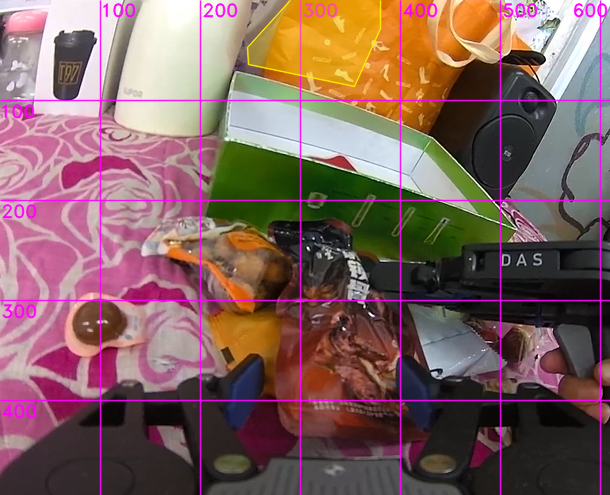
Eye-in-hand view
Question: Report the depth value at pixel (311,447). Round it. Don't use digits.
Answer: fourteen centimetres

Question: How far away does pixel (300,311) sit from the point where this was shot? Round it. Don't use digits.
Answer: sixteen centimetres

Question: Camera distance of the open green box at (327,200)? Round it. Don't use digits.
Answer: twenty-five centimetres

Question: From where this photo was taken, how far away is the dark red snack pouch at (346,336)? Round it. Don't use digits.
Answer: fifteen centimetres

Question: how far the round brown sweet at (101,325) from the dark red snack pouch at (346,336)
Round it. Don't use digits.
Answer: twelve centimetres

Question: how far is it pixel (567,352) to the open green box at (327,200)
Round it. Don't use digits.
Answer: eighteen centimetres

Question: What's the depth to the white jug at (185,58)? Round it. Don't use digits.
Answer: thirty-one centimetres

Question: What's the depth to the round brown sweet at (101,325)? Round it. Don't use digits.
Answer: fourteen centimetres

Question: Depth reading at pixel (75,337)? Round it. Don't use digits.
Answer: fourteen centimetres

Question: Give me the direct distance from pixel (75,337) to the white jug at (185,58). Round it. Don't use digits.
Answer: twenty-nine centimetres

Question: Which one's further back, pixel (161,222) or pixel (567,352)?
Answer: pixel (161,222)

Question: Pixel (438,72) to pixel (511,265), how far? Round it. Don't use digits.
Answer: forty centimetres

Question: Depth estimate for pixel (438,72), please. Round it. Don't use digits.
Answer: forty-three centimetres

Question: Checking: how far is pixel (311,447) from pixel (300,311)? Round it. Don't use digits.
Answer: six centimetres

